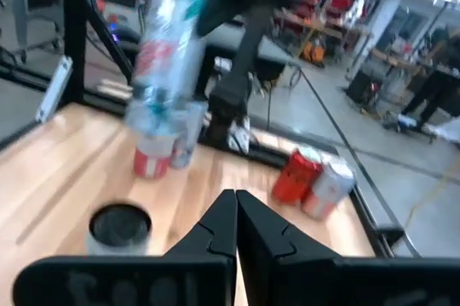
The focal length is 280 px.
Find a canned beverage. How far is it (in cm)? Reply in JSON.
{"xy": [334, 185], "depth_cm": 52.2}
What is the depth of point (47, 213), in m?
0.405
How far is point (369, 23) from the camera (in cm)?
488.1
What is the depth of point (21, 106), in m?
2.005
